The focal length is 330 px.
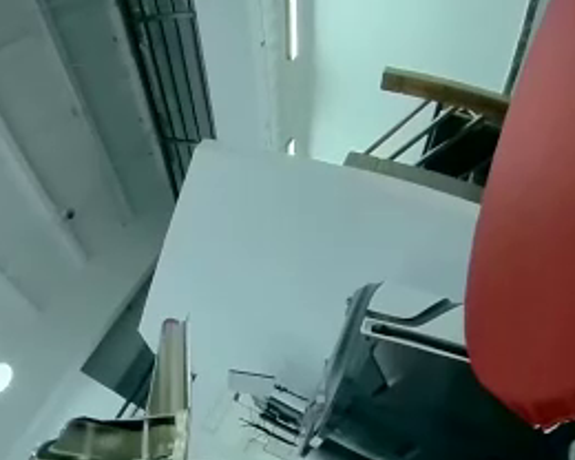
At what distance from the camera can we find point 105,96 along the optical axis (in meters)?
5.409

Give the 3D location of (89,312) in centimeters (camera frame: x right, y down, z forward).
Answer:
(-347.8, 139.3, 508.9)

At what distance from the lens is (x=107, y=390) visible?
422.9 centimetres

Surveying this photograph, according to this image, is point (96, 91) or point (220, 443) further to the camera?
point (96, 91)

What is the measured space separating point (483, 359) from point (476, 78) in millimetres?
3621

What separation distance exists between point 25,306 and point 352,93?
6012 mm

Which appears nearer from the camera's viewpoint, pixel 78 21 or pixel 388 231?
pixel 388 231

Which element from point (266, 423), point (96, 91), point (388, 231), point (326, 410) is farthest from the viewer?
point (96, 91)

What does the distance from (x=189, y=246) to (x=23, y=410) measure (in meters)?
4.702

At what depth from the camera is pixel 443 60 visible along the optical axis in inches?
135.31

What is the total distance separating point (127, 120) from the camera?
603.6 centimetres

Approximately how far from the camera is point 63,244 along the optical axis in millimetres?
5229

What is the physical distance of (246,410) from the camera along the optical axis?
3229 mm

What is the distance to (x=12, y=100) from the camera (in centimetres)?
378.9

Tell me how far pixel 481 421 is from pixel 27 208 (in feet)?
19.747

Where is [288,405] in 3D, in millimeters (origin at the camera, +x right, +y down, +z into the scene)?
(68, 1552, 2758)

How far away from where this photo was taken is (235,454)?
4243mm
